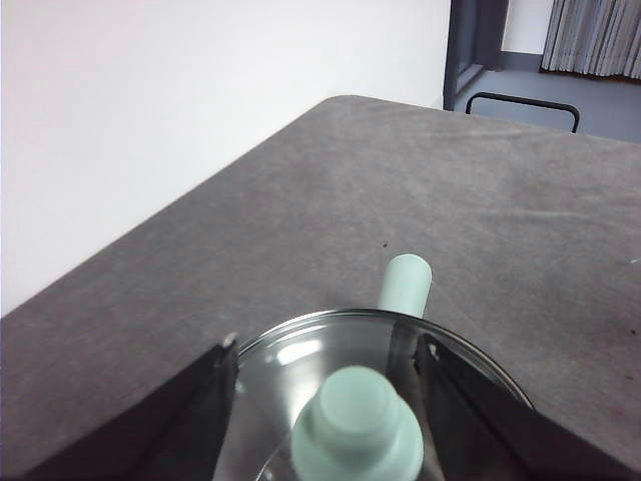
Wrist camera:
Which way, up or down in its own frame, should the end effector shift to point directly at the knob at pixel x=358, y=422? down
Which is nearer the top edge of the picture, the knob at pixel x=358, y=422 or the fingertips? the fingertips
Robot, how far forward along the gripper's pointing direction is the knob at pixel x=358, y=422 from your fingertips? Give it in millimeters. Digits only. 21
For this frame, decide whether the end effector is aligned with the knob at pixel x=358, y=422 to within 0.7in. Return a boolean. false
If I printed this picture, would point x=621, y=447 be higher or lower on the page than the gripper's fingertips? lower
